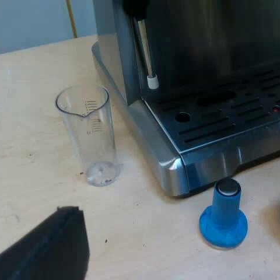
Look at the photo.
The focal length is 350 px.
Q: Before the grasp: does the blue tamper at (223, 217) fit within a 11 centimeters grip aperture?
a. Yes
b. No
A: a
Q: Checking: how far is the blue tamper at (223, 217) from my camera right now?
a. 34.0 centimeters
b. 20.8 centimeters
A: a
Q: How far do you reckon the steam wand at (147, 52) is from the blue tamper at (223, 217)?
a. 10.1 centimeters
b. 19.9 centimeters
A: b
